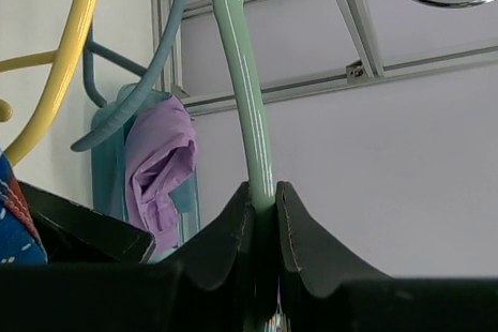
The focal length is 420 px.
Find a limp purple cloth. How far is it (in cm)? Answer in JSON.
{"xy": [162, 137], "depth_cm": 67.0}
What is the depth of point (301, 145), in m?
0.983
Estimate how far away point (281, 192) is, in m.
0.128
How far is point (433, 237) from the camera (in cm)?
85.5
